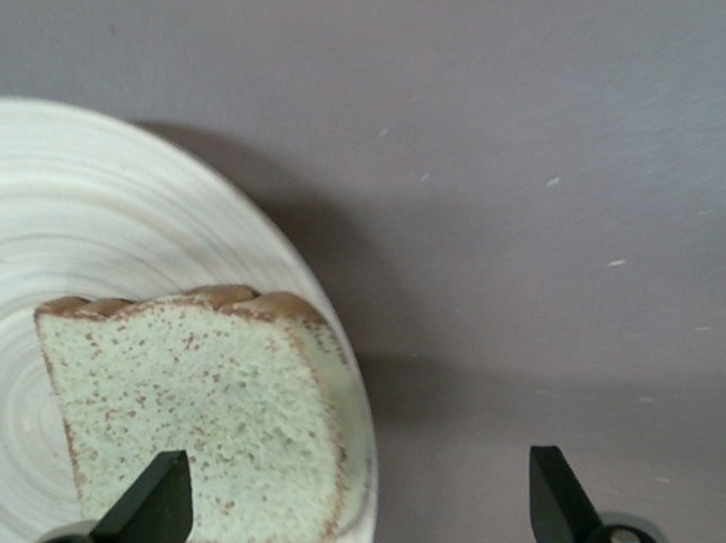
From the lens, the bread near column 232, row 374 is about 22.0 centimetres away.
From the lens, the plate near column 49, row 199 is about 24.4 centimetres away.
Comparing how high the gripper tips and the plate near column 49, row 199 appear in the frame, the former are lower.
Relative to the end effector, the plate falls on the left.
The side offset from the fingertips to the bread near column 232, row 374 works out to 5.2 centimetres to the left.
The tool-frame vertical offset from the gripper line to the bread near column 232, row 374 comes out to 0.5 centimetres up.
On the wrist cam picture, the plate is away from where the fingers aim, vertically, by 7.2 centimetres up.
